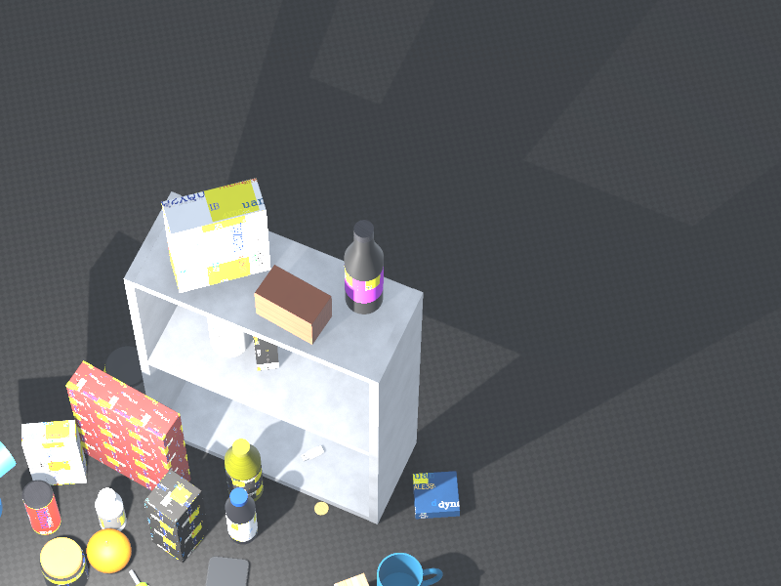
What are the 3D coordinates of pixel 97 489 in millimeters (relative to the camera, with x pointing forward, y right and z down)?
(4485, -518, 347)

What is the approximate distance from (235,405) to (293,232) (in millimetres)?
370

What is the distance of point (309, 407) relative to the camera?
13.838 ft

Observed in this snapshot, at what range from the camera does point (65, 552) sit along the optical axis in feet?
14.207

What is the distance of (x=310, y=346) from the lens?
3.942 m

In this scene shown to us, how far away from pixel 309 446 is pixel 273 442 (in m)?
0.065

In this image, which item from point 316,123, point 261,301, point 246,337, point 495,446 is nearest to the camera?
point 261,301

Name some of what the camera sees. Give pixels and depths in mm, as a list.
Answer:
- box [176, 516]: 4255 mm

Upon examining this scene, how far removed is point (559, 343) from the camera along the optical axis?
4.618m

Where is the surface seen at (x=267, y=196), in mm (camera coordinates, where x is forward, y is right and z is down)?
(4746, -231, -180)

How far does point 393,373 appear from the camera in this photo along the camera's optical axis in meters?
4.014

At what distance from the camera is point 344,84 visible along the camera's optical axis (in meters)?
4.855

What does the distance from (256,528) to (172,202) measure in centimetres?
81.4

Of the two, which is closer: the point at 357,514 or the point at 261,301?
the point at 261,301

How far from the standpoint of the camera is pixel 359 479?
4480 millimetres

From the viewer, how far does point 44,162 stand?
477.4 centimetres

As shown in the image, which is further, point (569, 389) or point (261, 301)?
point (569, 389)

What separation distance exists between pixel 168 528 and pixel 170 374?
0.286 m
